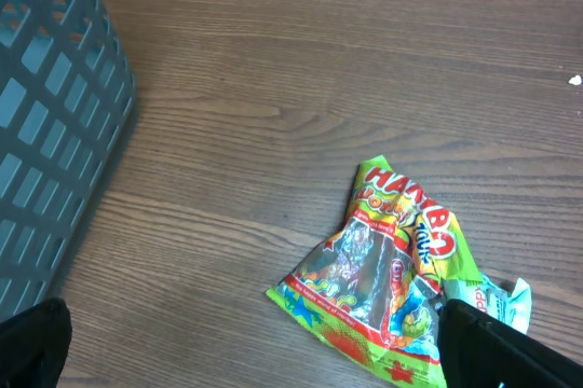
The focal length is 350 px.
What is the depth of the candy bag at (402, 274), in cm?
26.8
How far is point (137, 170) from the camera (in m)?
0.355
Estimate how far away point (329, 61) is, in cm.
37.4
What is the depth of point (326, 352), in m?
0.288
